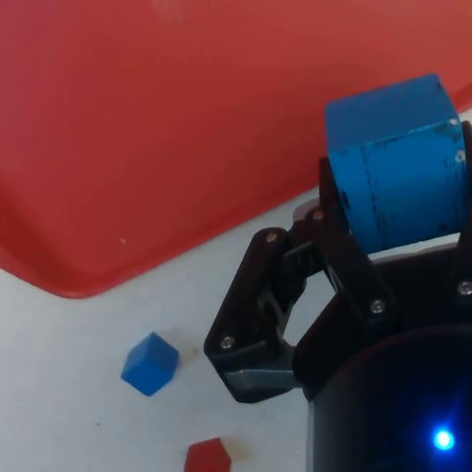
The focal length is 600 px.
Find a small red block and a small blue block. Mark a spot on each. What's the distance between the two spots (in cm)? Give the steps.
Small red block: pixel (208, 456), depth ≈ 49.8 cm
Small blue block: pixel (151, 361), depth ≈ 43.5 cm
Difference in the image plane ≈ 9.6 cm
Depth difference = 49.8 - 43.5 = 6.3 cm
Distance = √(difference in the image plane² + depth difference²) = √(9.6² + 6.3²) = 11.5 cm
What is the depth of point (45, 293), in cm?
43.7
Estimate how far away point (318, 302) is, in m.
0.450
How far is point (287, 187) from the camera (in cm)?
39.8
